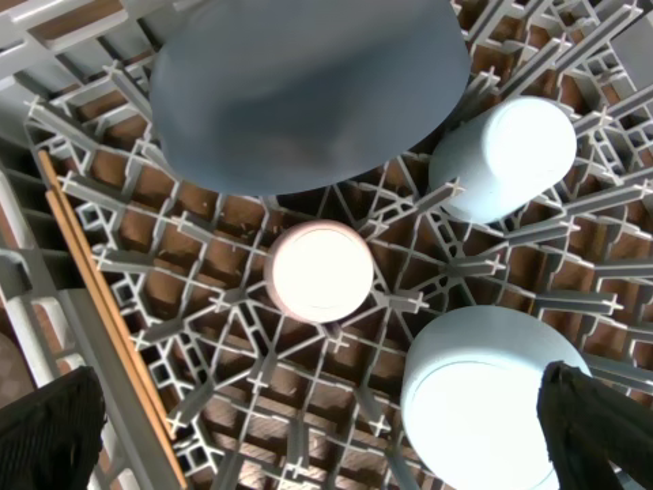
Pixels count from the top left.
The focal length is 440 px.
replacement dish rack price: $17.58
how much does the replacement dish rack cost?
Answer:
the replacement dish rack costs $17.58.
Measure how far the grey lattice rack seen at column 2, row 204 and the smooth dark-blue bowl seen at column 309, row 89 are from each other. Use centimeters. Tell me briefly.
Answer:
Approximately 22.3 cm.
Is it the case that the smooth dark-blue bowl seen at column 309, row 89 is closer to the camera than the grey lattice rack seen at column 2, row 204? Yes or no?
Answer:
Yes
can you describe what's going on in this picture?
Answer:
it's a close view down into a grey plastic dish rack with a few pieces of dishware in it. there's a large dark bluish-grey piece, two pale bluish ones and a small pink-rimmed one, plus some thin wooden sticks along the left side. the dark tips of a gripper poke in at the lower corners.
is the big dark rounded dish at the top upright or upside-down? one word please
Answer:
upside-down
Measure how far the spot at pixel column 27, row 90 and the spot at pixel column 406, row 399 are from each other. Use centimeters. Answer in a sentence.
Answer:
They're about 34.5 cm apart.
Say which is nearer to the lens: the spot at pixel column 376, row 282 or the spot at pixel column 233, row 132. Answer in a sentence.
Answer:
The spot at pixel column 233, row 132 is the nearer one.
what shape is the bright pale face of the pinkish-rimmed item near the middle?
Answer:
it's round, like a circle.
